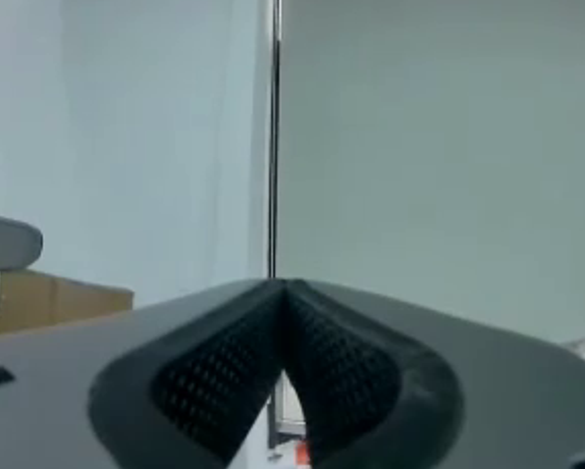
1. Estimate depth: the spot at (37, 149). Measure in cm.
roughly 96.0 cm
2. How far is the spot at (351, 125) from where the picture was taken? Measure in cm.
roughly 98.2 cm
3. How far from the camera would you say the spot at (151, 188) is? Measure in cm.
roughly 88.9 cm
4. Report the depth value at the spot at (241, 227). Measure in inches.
roughly 32.9 in
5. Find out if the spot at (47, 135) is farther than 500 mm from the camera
yep
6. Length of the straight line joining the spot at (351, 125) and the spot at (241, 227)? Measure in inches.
roughly 19.8 in
